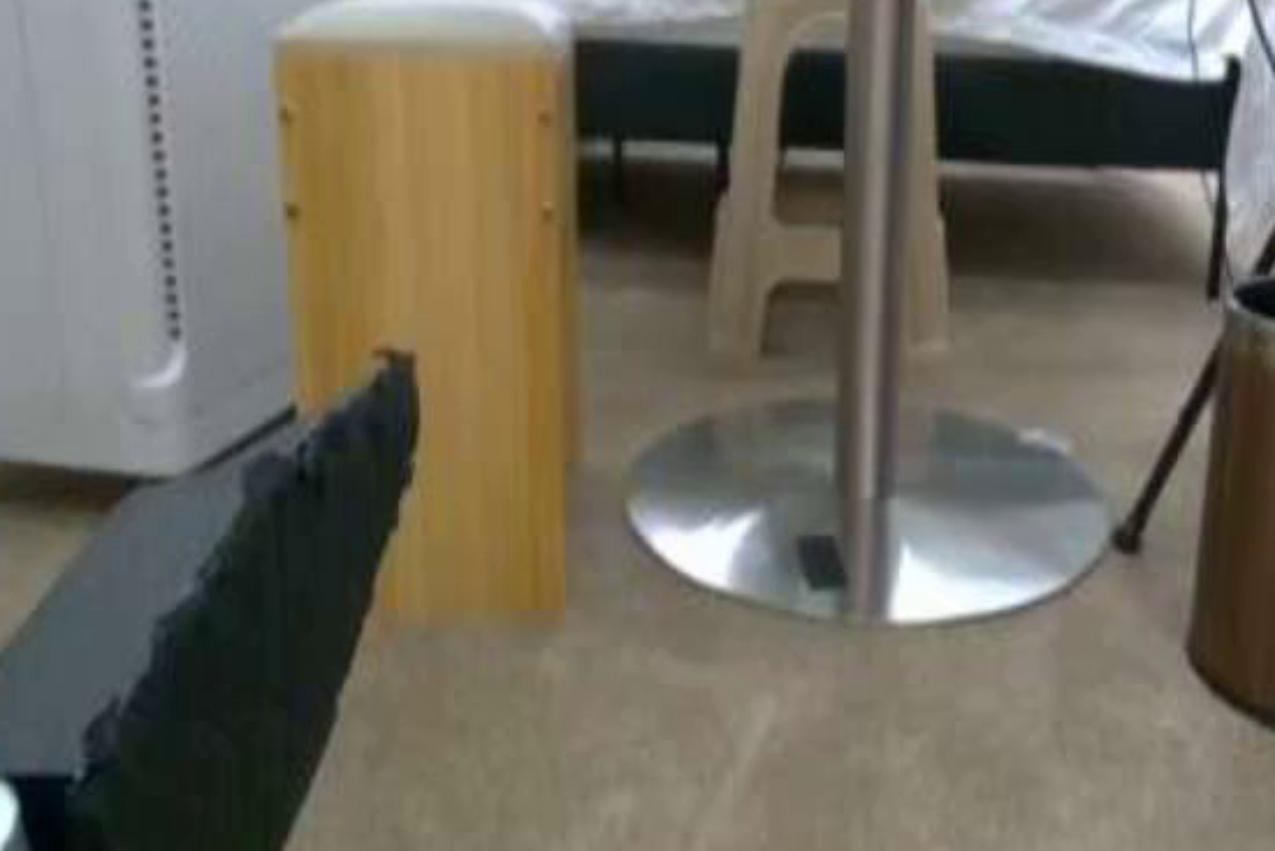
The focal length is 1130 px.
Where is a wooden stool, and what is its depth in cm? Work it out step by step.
Location: (430, 142)
Endpoints: (292, 310), (574, 302)
Size in pixels = √((574 - 292)² + (310 - 302)²) = 282 px
Actual size ≈ 24.2 cm
Depth = focal length × actual size / size in pixels = 1130 × 24.2 / 282 = 97.0 cm
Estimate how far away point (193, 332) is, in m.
1.194
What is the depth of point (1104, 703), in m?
0.984
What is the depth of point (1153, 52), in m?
2.262
